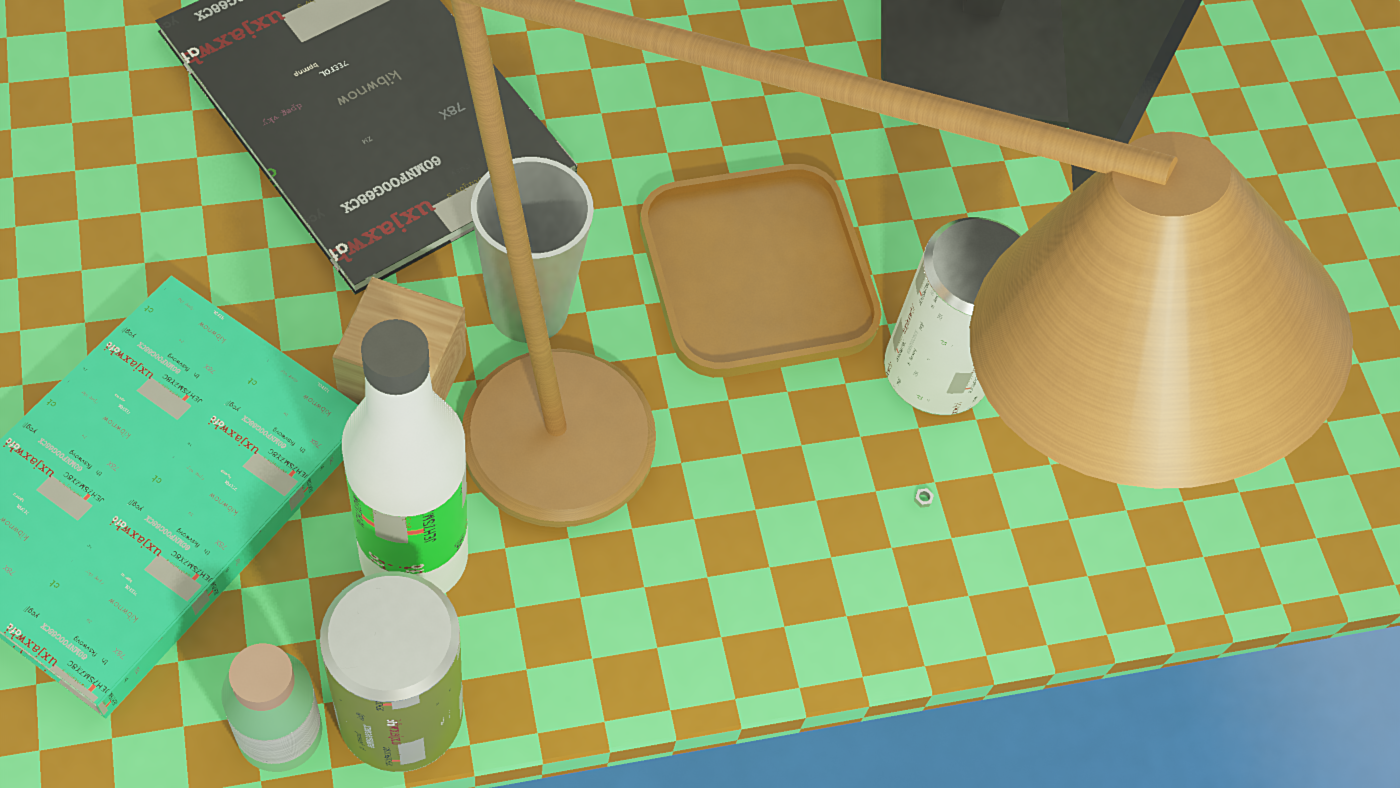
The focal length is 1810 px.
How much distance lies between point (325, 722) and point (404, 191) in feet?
1.102

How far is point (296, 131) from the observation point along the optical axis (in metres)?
1.124

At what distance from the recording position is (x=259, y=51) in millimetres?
1151

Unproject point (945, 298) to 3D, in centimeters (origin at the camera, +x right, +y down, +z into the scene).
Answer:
(13.4, -5.2, 98.6)

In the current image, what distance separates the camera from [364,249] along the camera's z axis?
1.089 meters

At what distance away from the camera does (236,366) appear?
1.030 metres

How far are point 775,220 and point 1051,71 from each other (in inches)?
8.98

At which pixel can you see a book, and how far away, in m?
[152,488], 0.990 m

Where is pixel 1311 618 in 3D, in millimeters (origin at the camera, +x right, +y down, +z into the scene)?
(355, 130, 1048)

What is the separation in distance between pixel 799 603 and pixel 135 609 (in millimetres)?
361

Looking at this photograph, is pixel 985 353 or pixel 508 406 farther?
pixel 508 406

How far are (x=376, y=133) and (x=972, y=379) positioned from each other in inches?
15.78

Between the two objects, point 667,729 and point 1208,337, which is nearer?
point 1208,337

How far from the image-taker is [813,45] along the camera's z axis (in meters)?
1.214

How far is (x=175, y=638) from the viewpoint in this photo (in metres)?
0.969

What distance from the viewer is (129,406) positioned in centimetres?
101.2

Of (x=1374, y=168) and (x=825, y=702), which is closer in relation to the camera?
(x=825, y=702)

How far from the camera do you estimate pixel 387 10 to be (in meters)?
1.177
